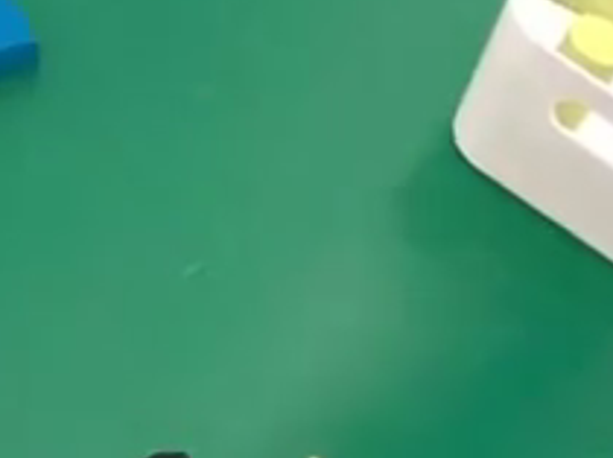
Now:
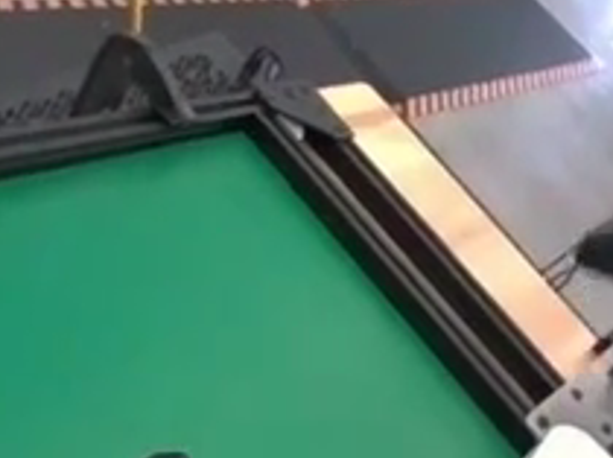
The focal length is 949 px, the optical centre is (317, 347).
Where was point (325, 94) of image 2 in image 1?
out of view
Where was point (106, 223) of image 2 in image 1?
out of view
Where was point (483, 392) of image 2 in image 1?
out of view
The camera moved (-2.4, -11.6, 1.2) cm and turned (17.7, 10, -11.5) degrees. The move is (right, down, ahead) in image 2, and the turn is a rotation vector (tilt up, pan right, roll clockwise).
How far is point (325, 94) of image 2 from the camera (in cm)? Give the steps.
In image 1: out of view, so can't triangulate
Depth by eye ≈ 75.2 cm
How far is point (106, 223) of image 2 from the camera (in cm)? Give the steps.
In image 1: out of view, so can't triangulate
Depth by eye ≈ 53.9 cm
